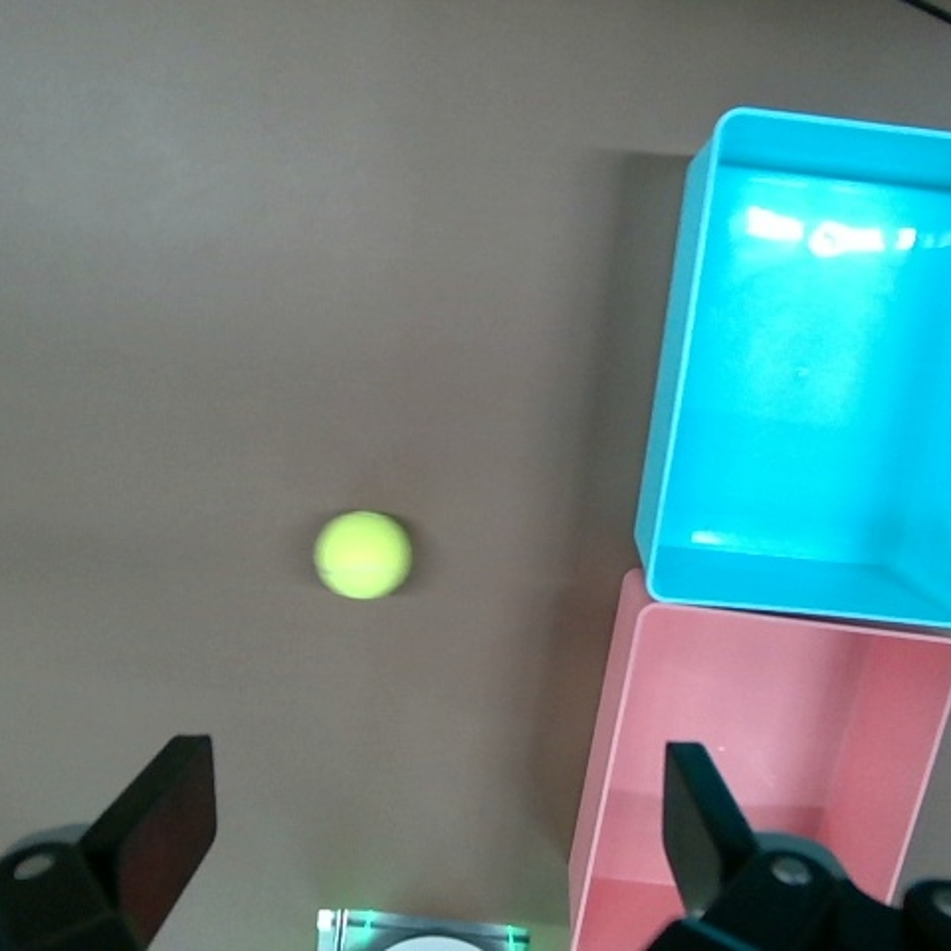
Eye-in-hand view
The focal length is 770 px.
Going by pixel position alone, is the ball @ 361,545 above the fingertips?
yes
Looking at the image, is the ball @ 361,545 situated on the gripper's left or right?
left
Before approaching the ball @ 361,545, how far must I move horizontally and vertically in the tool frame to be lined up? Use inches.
left: 3.5 and down: 1.6
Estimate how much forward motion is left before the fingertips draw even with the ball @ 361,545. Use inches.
16.5
